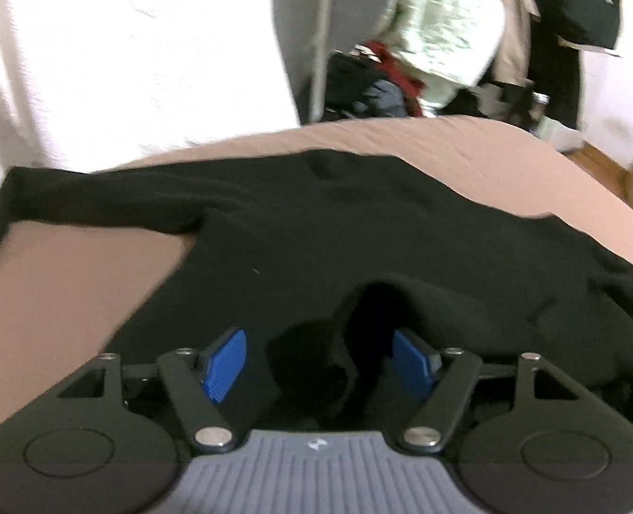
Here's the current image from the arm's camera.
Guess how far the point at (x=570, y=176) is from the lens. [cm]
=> 49.6 cm.
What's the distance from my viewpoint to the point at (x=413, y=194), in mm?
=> 361 mm.
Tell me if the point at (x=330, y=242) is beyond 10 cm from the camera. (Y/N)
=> Y.
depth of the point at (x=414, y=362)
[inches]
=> 4.3 in.
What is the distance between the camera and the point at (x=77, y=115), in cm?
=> 46.3 cm.
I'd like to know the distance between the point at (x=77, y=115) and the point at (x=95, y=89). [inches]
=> 2.1 in.
